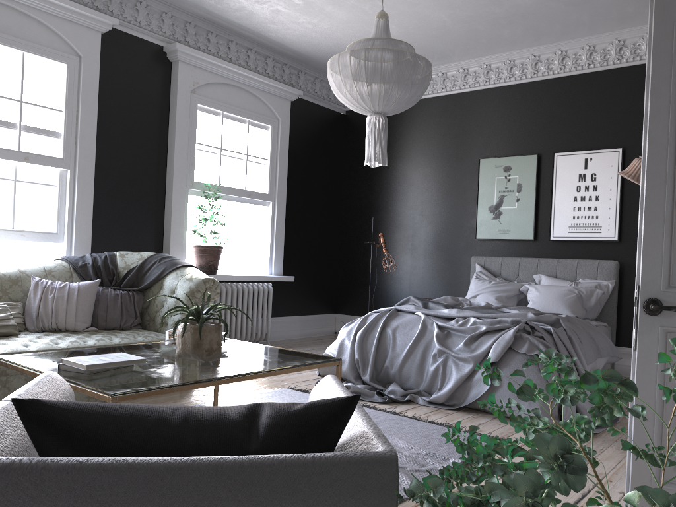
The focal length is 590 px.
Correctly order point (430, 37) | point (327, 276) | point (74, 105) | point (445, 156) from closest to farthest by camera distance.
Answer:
1. point (74, 105)
2. point (430, 37)
3. point (445, 156)
4. point (327, 276)

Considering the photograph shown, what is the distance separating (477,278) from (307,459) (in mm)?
6499

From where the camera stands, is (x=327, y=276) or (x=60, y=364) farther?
(x=327, y=276)

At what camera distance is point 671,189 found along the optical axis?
2.57 m

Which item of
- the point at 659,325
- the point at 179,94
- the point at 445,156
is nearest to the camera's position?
the point at 659,325

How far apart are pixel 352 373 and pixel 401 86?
2.49 meters

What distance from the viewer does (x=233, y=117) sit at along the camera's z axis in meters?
7.32

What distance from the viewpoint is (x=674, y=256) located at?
2.57 m

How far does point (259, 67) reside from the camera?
7663 mm

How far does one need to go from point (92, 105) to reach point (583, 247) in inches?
222

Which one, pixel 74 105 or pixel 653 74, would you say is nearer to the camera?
pixel 653 74

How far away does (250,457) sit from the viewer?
93cm

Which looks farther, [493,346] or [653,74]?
[493,346]

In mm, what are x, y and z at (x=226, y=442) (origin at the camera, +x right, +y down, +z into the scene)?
(-198, 315, 1039)

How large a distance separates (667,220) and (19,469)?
2.61 m

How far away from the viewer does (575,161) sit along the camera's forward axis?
6.96 m

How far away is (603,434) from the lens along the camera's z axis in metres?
4.12

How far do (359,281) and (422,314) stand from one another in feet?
12.2

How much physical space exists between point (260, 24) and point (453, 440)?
6.56 m

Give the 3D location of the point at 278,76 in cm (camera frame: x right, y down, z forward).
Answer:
(-81, -256, 795)

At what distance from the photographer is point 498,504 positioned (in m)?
0.76

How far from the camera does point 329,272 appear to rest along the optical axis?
9.06m

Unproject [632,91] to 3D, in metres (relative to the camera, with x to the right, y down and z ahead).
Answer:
(3.34, -1.97, 6.64)
